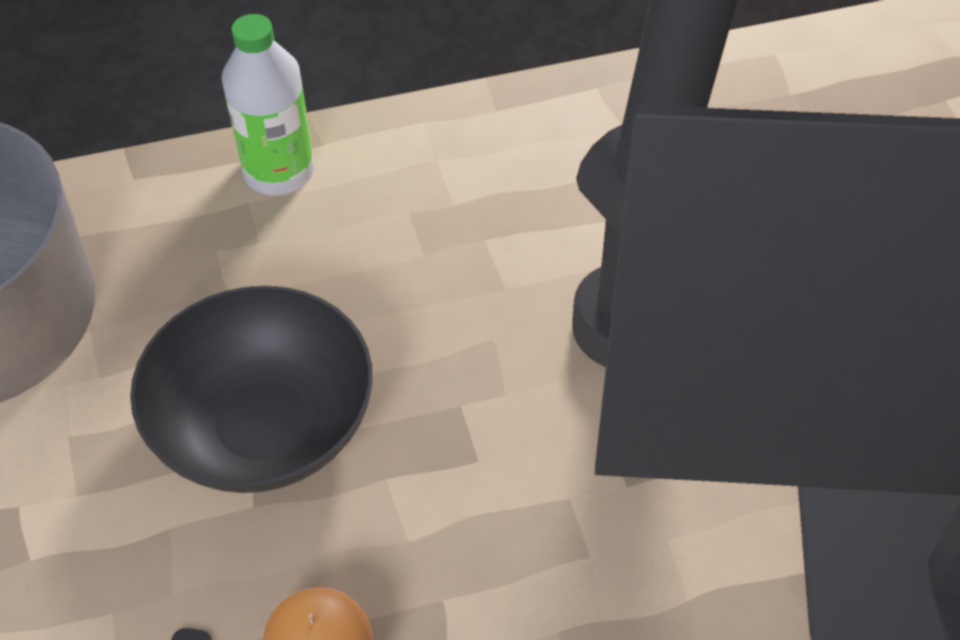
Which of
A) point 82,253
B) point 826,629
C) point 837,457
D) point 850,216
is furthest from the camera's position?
point 82,253

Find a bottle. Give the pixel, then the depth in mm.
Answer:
[267, 110], 1061 mm

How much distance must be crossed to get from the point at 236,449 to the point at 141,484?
7.1 cm

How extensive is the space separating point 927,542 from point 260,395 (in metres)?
0.49

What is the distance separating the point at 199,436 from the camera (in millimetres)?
990

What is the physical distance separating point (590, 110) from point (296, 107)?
0.888 ft

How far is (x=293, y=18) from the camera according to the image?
2.60 meters

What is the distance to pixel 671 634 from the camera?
90.1 centimetres

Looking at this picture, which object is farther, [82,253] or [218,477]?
[82,253]

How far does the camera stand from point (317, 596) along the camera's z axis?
0.85 meters

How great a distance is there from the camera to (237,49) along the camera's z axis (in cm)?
104.4

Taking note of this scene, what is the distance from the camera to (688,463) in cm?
84.4

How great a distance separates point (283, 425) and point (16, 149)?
0.993 feet

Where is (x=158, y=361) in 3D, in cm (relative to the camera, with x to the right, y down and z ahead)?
(-23.5, 3.0, 98.9)

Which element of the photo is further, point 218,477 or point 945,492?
point 218,477

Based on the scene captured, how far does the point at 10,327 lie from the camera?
3.168 ft

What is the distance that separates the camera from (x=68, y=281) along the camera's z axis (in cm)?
100.7

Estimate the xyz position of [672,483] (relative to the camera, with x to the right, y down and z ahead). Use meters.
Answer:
(0.138, 0.117, 0.970)
